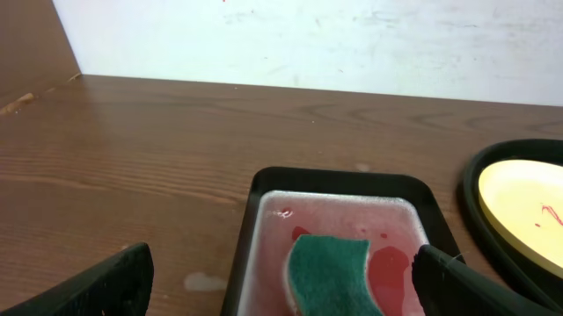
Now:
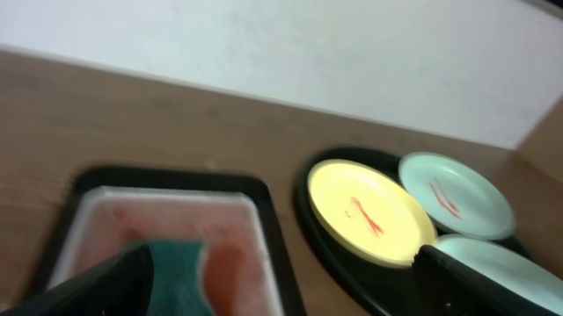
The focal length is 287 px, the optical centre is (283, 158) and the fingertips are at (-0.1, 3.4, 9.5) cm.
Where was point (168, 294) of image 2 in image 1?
[338, 290]
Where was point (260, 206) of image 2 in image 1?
[420, 210]
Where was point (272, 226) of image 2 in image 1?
[438, 232]
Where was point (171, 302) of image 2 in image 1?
[343, 298]
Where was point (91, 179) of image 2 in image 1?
[262, 179]
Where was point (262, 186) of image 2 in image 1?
[424, 189]
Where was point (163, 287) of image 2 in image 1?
[333, 282]
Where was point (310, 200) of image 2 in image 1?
[484, 206]
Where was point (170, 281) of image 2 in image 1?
[338, 277]
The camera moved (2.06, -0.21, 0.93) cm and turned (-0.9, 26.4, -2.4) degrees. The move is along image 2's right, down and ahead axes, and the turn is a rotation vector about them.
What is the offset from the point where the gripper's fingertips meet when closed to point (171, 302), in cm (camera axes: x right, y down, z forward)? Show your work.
Same point in image 1: (343, 298)
Lens distortion: small
With the camera's turn undone = (343, 298) rotated by (0.9, -26.4, 2.4) degrees = (202, 294)
Disparity in x = 202 − 171 = 31 px
Pixels from centre = 202 − 283 = -81 px
Depth = (focal length × move right − pixels from centre × move ahead) ÷ disparity = (287 × 2.06 − (-81) × 0.93) ÷ 31 = (591.22 − (-75.33)) ÷ 31 = 666.55 ÷ 31 = 21.5 cm
Right of the camera ≈ -8.5 cm
Down from the camera ≈ 11.0 cm
From the fingertips = (right, down, depth) − fingertips = (-8.5, 11.0, 21.5) − (-0.1, 3.4, 9.5) = (-8.4, 7.6, 12.0) cm
Would closing now pinch that exact spot? no
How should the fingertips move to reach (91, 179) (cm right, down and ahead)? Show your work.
Same point in image 1: (262, 179)
Lens distortion: small, but the shift is too small to rely on once the turn is undone
Depth ≈ 27.4 cm
Right of the camera ≈ -18.7 cm
Down from the camera ≈ 2.1 cm
From the fingertips = (right, down, depth) − fingertips = (-18.7, 2.1, 27.4) − (-0.1, 3.4, 9.5) = (-18.6, -1.3, 17.9) cm
Would closing now pinch that exact spot? no
